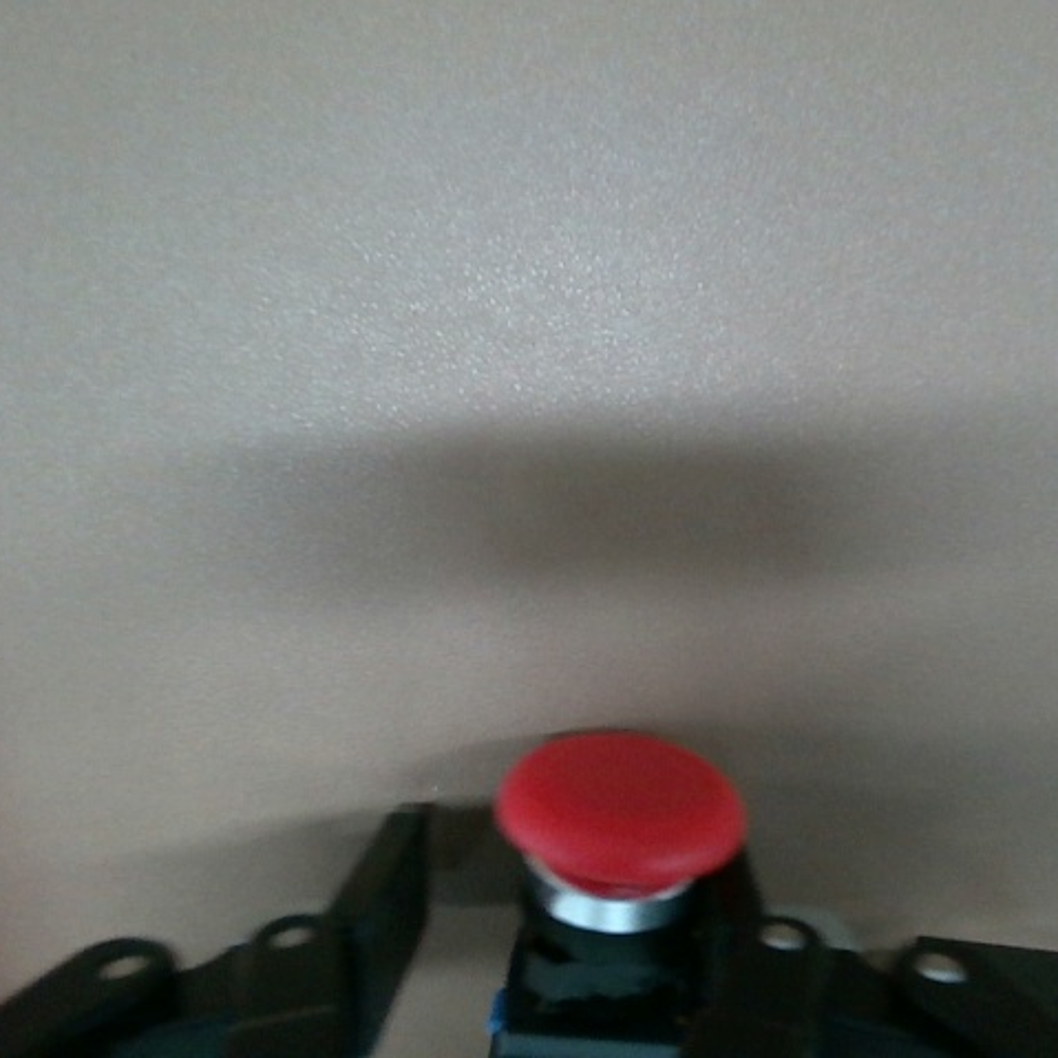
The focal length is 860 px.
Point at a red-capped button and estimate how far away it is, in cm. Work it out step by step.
Location: (628, 816)
Endpoints: (498, 816), (743, 816)
Size in the image = 743 - 498 = 245 px
Physical size ≈ 3.7 cm
Distance = focal length × physical size / size in the image = 860 × 3.7 / 245 = 13.0 cm
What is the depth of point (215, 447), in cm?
14.3
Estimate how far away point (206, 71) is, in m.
0.13
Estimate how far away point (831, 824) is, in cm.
15.6
